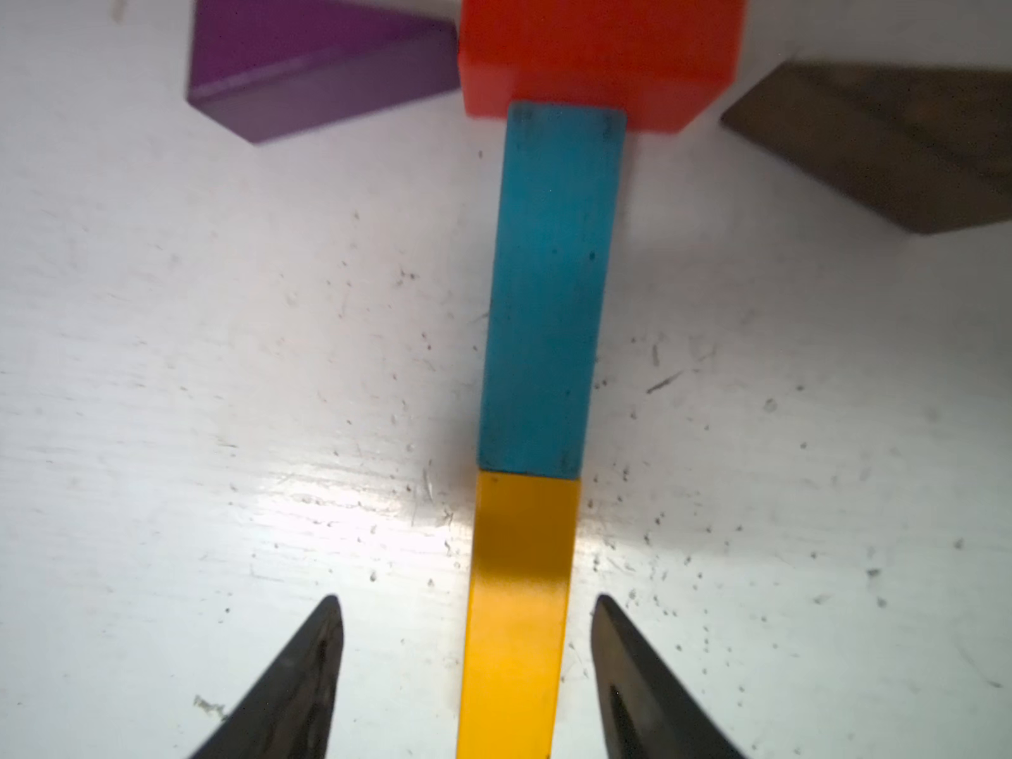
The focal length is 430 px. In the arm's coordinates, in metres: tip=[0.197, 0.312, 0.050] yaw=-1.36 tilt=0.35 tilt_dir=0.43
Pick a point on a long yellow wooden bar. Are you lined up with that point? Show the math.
Long yellow wooden bar: at (522, 592)
Going straight down, the gripper lands at: (478, 551)
Error right in the picture ~ 0.013 m
Error up in the picture ~ -0.011 m
Picture right, in the arm's axes = (cos(yaw), sin(yaw)) = (cos(-1.36), sin(-1.36)) = (0.209, -0.978)
Picture up, in the arm's axes = (-sin(yaw), cos(yaw)) = (0.978, 0.209)
Move = error right * picture right + error up * picture up = 0.013 * (0.209, -0.978) + (-0.011) * (0.978, 0.209) = (-0.008, -0.015) m
Target = tip + move = (0.197, 0.312) + (-0.008, -0.015) = (0.189, 0.297) m
Distance to move = sqrt((-0.008)**2 + (-0.015)**2) = 0.017 m
Lined up (within 0.02 m)? 0.017 < 0.02, so yes
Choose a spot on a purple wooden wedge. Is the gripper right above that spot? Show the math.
Purple wooden wedge: at (317, 66)
Going straight down, the gripper lands at: (478, 551)
Error right in the picture ~ -0.037 m
Error up in the picture ~ 0.115 m
Picture right, in the arm's axes = (cos(yaw), sin(yaw)) = (cos(-1.36), sin(-1.36)) = (0.209, -0.978)
Picture up, in the arm's axes = (-sin(yaw), cos(yaw)) = (0.978, 0.209)
Move = error right * picture right + error up * picture up = -0.037 * (0.209, -0.978) + 0.115 * (0.978, 0.209) = (0.105, 0.060) m
Target = tip + move = (0.197, 0.312) + (0.105, 0.060) = (0.302, 0.372) m
Distance to move = sqrt(0.105**2 + 0.060**2) = 0.121 m
Lined up (within 0.02 m)? 0.121 >= 0.02, so no
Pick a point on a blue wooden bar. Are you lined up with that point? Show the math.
Blue wooden bar: at (551, 290)
Going straight down, the gripper lands at: (478, 551)
Error right in the picture ~ 0.019 m
Error up in the picture ~ 0.070 m
Picture right, in the arm's axes = (cos(yaw), sin(yaw)) = (cos(-1.36), sin(-1.36)) = (0.209, -0.978)
Picture up, in the arm's axes = (-sin(yaw), cos(yaw)) = (0.978, 0.209)
Move = error right * picture right + error up * picture up = 0.019 * (0.209, -0.978) + 0.070 * (0.978, 0.209) = (0.072, -0.004) m
Target = tip + move = (0.197, 0.312) + (0.072, -0.004) = (0.269, 0.308) m
Distance to move = sqrt(0.072**2 + (-0.004)**2) = 0.072 m
Lined up (within 0.02 m)? 0.072 >= 0.02, so no
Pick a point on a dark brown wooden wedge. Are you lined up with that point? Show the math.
Dark brown wooden wedge: at (916, 144)
Going straight down, the gripper lands at: (478, 551)
Error right in the picture ~ 0.097 m
Error up in the picture ~ 0.099 m
Picture right, in the arm's axes = (cos(yaw), sin(yaw)) = (cos(-1.36), sin(-1.36)) = (0.209, -0.978)
Picture up, in the arm's axes = (-sin(yaw), cos(yaw)) = (0.978, 0.209)
Move = error right * picture right + error up * picture up = 0.097 * (0.209, -0.978) + 0.099 * (0.978, 0.209) = (0.117, -0.074) m
Target = tip + move = (0.197, 0.312) + (0.117, -0.074) = (0.314, 0.238) m
Distance to move = sqrt(0.117**2 + (-0.074)**2) = 0.138 m
Lined up (within 0.02 m)? 0.138 >= 0.02, so no
